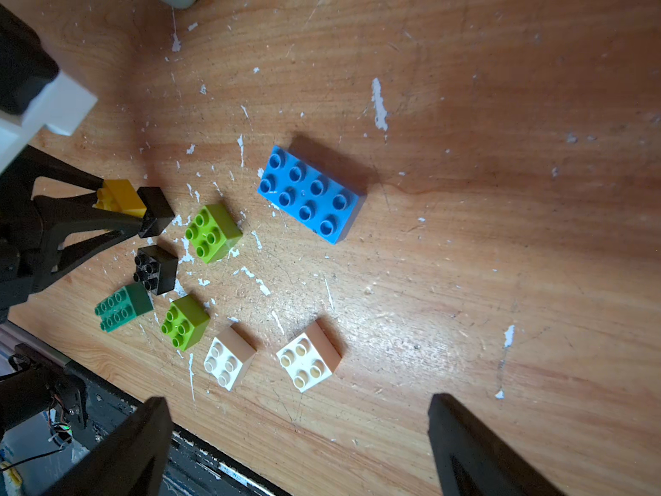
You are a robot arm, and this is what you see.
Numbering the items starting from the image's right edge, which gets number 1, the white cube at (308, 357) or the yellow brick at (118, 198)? the white cube
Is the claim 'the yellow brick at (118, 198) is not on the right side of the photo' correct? yes
